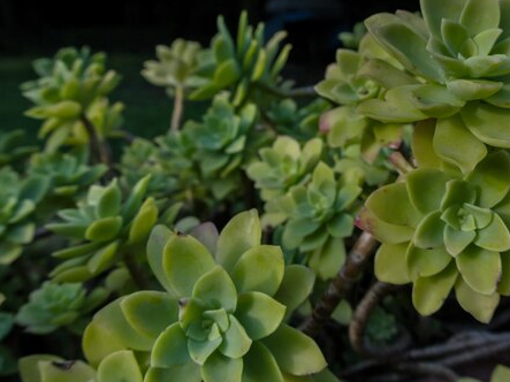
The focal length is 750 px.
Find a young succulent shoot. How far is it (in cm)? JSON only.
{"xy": [463, 226], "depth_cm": 35.9}
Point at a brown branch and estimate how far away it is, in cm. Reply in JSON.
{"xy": [341, 283], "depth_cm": 39.3}
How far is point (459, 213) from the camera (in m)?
0.363
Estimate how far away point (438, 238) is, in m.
0.363
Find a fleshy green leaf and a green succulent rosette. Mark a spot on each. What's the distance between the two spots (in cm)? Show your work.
Fleshy green leaf: pixel (295, 351), depth ~ 35.1 cm
Green succulent rosette: pixel (465, 65), depth ~ 34.9 cm
Gap across the image ~ 15.5 cm
Depth gap = 35.1 - 34.9 = 0.2 cm
Straight-line distance = sqrt(gap across the image**2 + depth gap**2) = sqrt(15.5**2 + 0.2**2) = 15.5 cm
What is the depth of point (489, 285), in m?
0.348
